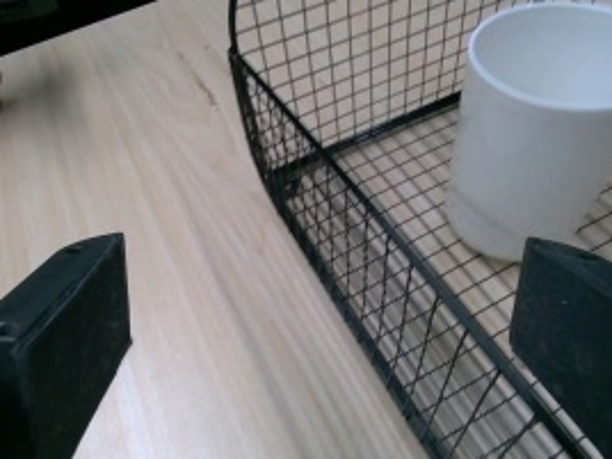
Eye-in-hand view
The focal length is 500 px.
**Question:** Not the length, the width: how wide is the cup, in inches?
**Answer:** around 2.7 inches

